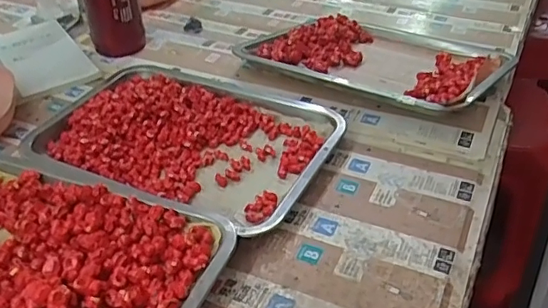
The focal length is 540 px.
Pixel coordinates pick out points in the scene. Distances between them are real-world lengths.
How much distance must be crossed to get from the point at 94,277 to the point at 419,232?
277 mm

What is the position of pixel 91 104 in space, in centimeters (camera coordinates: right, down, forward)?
(-21.0, -5.7, 62.7)

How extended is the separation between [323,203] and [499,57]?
37.0cm

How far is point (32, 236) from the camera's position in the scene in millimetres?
472

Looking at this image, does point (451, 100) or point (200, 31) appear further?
point (200, 31)

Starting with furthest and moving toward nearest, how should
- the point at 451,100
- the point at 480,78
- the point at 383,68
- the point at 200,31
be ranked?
the point at 200,31
the point at 383,68
the point at 480,78
the point at 451,100

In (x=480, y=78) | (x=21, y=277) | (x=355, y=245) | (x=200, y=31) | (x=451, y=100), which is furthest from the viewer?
(x=200, y=31)

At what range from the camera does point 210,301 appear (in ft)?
1.426

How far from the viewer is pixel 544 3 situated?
4.512 feet

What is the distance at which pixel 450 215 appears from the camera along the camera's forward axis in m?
0.499

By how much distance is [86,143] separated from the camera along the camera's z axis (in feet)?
1.877

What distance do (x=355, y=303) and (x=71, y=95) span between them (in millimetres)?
460

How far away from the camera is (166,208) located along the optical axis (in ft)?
1.596

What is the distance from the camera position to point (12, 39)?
793mm

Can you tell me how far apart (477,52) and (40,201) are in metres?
0.594

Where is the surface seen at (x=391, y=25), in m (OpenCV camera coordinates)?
(0.188, -0.205, 0.869)

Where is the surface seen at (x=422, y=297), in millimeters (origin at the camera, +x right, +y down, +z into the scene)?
(117, 113, 428)

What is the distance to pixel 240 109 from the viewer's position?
629mm

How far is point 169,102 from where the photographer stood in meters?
0.614

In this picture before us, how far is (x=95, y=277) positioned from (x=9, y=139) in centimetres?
28.0

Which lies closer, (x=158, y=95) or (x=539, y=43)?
(x=158, y=95)

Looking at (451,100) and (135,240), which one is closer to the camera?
(135,240)

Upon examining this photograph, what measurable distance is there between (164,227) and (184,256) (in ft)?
0.137
